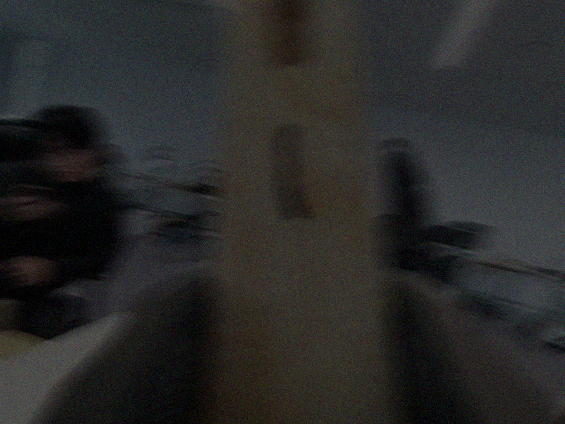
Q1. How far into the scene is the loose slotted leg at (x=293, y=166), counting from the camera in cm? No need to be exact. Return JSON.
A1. {"estimate_cm": 9}

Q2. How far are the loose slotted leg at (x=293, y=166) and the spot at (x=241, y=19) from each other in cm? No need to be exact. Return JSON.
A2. {"estimate_cm": 4}

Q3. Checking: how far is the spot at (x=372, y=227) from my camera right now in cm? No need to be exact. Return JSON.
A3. {"estimate_cm": 8}

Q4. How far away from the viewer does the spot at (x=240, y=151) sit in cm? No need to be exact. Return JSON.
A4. {"estimate_cm": 9}

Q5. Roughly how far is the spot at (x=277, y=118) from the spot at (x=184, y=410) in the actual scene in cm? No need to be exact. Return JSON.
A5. {"estimate_cm": 7}

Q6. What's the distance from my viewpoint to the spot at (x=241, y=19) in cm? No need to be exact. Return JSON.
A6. {"estimate_cm": 10}

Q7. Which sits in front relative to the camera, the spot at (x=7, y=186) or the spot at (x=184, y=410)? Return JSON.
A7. {"estimate": "spot at (x=184, y=410)"}

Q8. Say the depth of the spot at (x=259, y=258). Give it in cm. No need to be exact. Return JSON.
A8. {"estimate_cm": 8}

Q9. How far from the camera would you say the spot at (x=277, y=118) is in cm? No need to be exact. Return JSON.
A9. {"estimate_cm": 9}

